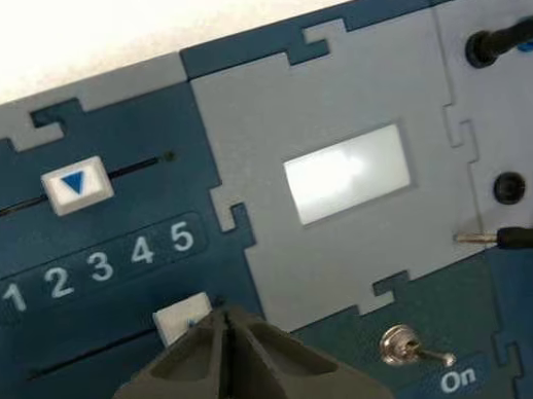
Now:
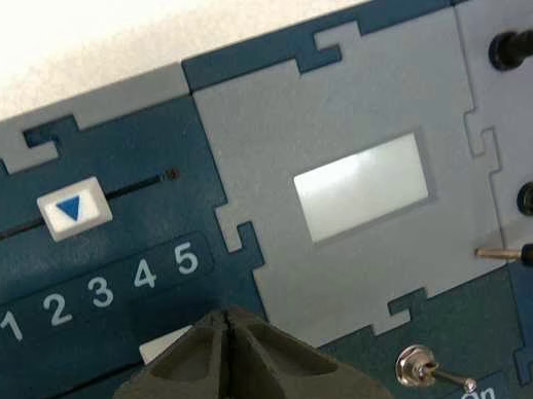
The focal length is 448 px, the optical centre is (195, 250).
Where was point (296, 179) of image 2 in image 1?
[286, 164]
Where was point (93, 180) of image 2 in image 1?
[95, 159]
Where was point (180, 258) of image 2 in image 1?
[176, 236]
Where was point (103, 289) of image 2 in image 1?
[102, 264]
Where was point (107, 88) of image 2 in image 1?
[110, 74]
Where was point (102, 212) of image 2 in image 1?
[104, 188]
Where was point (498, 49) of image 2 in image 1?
[474, 48]
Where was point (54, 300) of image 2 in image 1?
[55, 273]
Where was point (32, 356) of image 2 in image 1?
[34, 326]
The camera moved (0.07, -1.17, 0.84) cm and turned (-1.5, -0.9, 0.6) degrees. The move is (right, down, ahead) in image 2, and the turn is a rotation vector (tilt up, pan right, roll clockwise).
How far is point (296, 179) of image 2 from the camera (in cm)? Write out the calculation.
In image 1: (286, 164)
Lens distortion: small
Corrected for the turn = (286, 164) rotated by (1.5, 0.9, -0.6) degrees = (293, 150)
Shift in y = 150 − 179 = -29 px
Pixels from centre = 150 − 250 = -100 px
Depth = (focal length × move down − pixels from centre × move ahead) / shift = (448 × (-1.17) − (-100) × 0.84) / (-29) = (-524.16 − (-84)) / (-29) = -440.16 / (-29) = 15.2 cm
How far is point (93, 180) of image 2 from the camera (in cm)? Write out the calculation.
In image 1: (95, 159)
Lens distortion: small
Corrected for the turn = (95, 159) rotated by (1.5, 0.9, -0.6) degrees = (101, 148)
Shift in y = 148 − 180 = -32 px
Pixels from centre = 148 − 250 = -102 px
Depth = (focal length × move down − pixels from centre × move ahead) / shift = (448 × (-1.17) − (-102) × 0.84) / (-32) = (-524.16 − (-85.68)) / (-32) = -438.48 / (-32) = 13.7 cm
